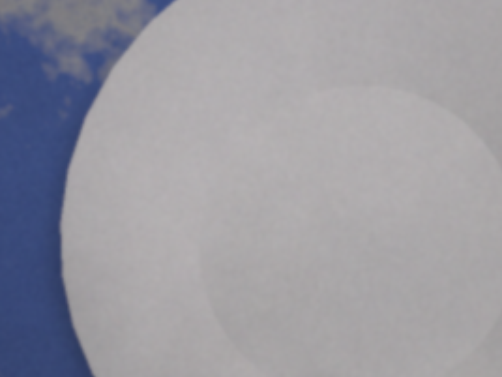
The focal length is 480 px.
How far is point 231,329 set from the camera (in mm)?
157

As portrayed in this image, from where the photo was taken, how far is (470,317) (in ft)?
0.503

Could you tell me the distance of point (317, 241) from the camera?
15.5 centimetres

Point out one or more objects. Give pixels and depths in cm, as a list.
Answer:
- plate (364, 221): 15.4 cm

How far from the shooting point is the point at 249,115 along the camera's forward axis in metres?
0.153
